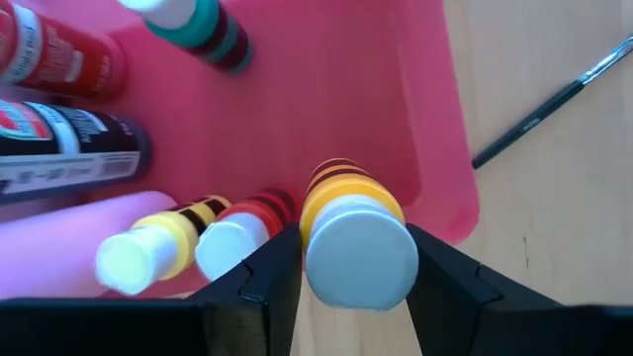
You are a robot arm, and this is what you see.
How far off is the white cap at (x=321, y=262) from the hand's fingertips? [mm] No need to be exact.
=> 36 mm
